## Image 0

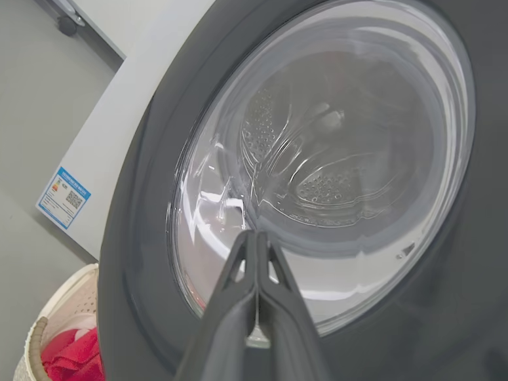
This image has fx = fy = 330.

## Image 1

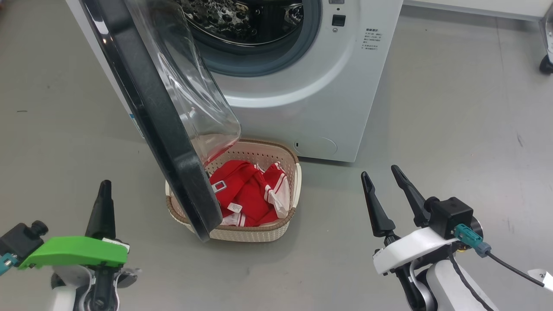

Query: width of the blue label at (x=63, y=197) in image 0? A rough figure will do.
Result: 7 cm
